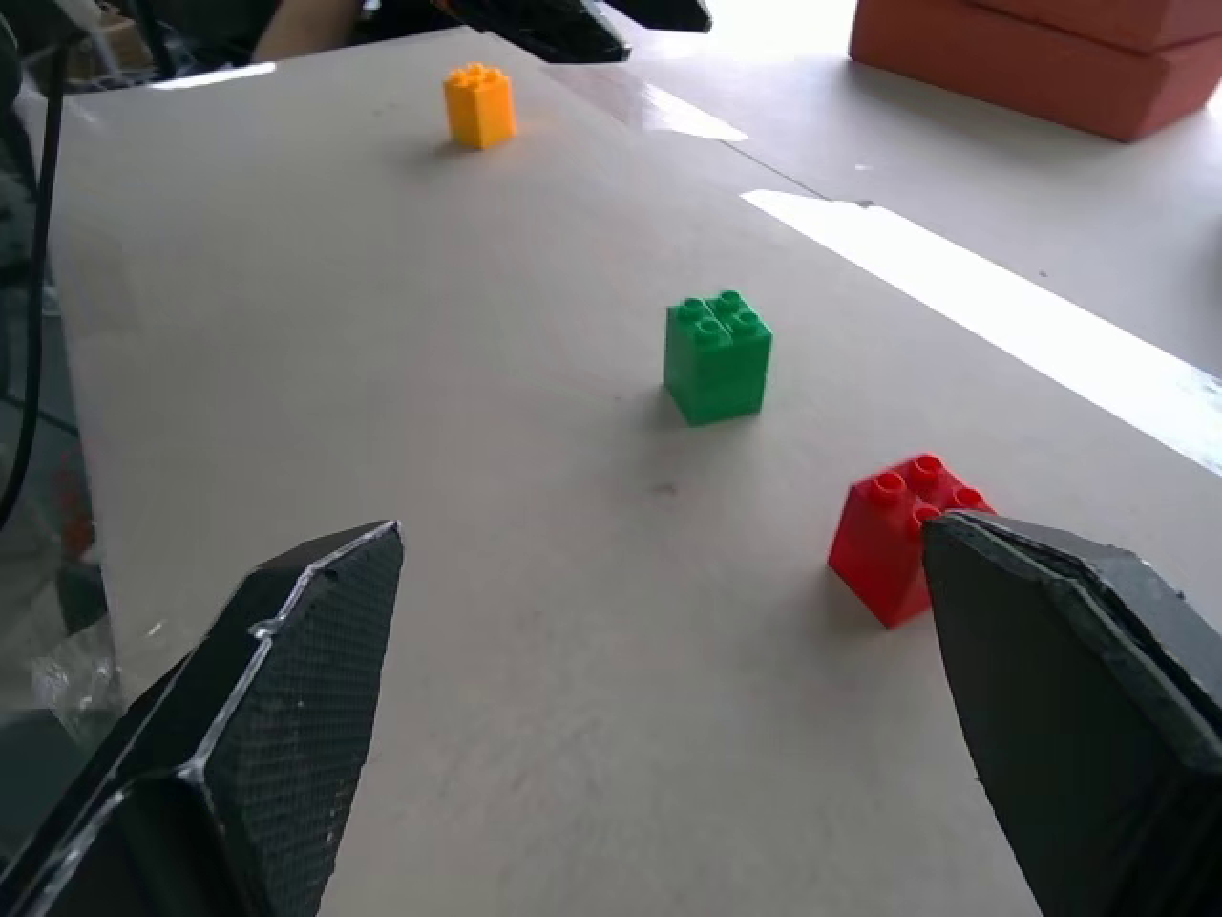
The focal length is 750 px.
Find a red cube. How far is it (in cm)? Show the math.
Position in the image: (902, 537)
Edges: (857, 596), (944, 465)
Size in the image = √((944 − 857)² + (596 − 465)²) = 157 px
Real size ≈ 4.8 cm
Distance from the camera = focal length × real size ÷ size in the image = 750 × 4.8 ÷ 157 = 22.9 cm
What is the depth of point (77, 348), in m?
0.351
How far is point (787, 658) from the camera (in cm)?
22.0
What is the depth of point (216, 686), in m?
0.062
